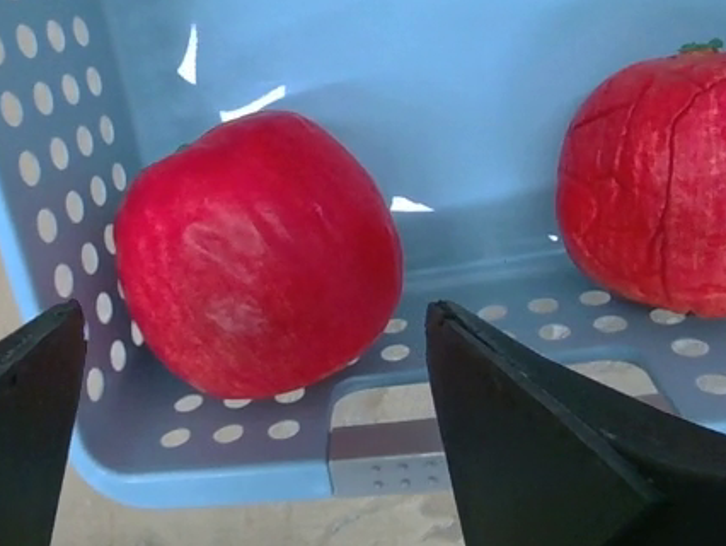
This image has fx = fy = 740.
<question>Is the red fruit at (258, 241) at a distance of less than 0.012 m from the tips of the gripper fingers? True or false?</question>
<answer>false</answer>
